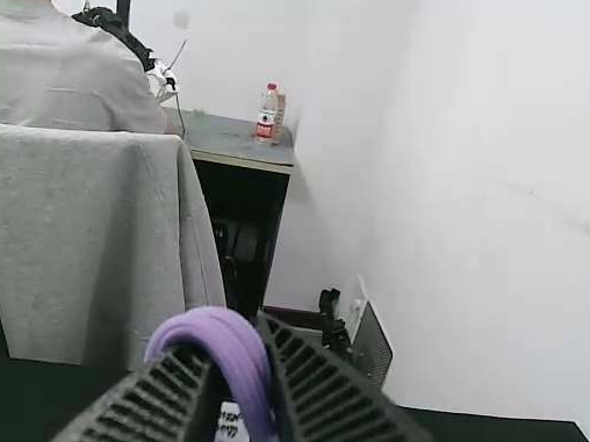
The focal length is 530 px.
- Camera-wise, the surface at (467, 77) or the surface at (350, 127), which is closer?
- the surface at (467, 77)
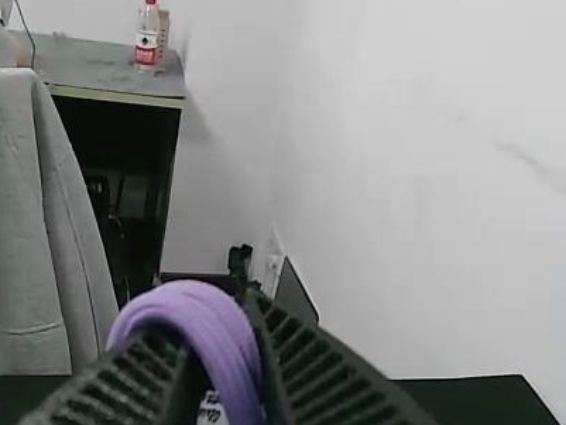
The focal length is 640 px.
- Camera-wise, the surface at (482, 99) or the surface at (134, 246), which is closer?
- the surface at (482, 99)
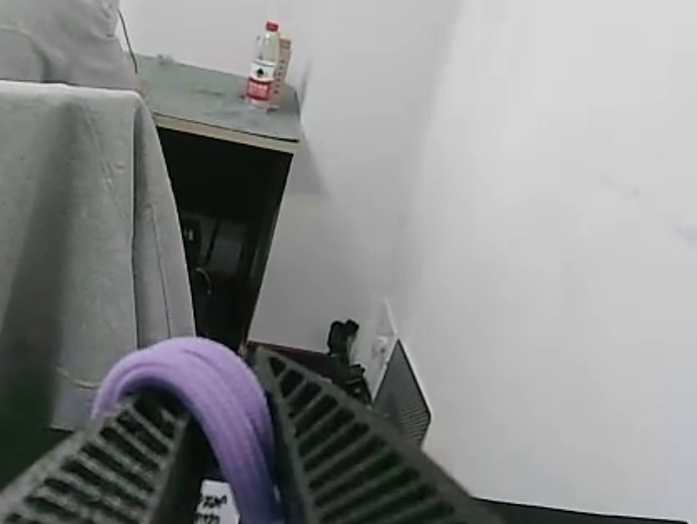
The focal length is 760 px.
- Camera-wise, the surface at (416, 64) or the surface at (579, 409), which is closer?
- the surface at (579, 409)
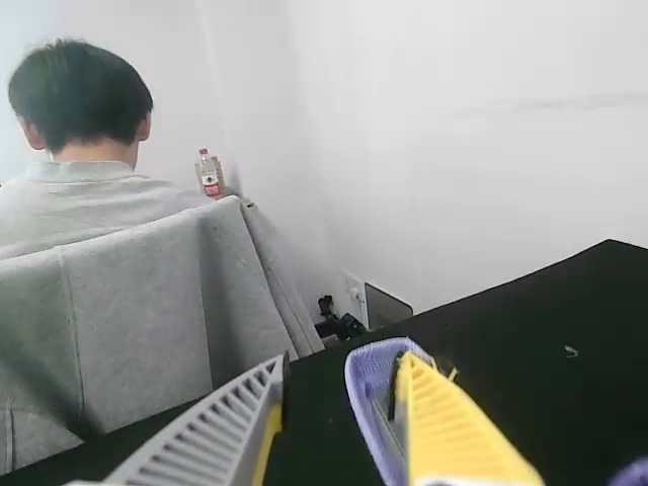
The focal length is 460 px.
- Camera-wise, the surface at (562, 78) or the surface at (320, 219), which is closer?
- the surface at (562, 78)
